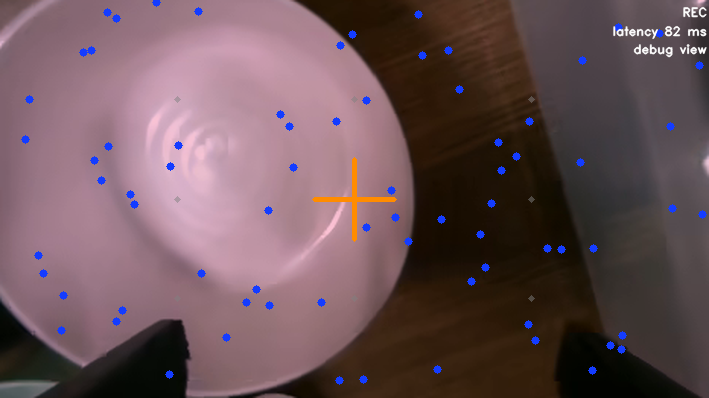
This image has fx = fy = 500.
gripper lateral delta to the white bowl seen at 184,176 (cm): left 7
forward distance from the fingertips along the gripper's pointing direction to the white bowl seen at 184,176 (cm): 9
